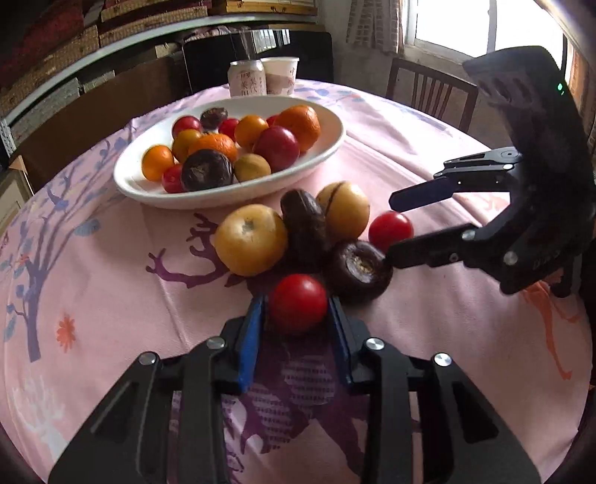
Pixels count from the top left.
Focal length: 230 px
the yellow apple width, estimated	4 cm
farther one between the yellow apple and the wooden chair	the wooden chair
